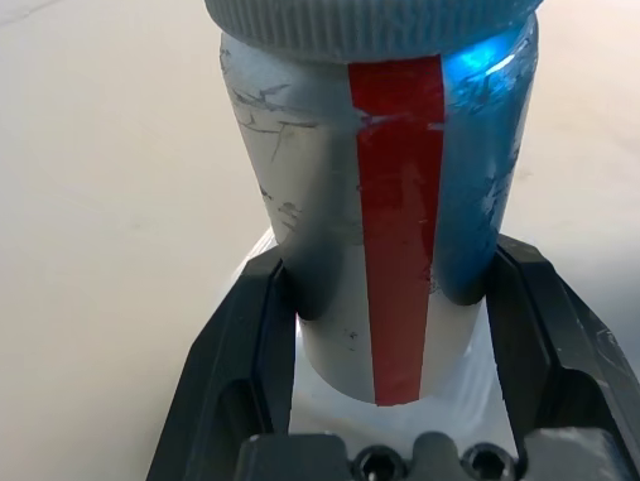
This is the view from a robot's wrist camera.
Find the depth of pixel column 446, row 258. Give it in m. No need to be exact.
Approximately 0.09 metres
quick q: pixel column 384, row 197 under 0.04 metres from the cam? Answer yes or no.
No
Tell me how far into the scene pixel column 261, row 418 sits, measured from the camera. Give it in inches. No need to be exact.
Approximately 3 inches
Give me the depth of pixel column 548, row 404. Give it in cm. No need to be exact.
Approximately 8 centimetres
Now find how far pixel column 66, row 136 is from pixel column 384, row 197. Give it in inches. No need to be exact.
Approximately 11 inches
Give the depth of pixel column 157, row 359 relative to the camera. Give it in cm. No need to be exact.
Approximately 21 centimetres
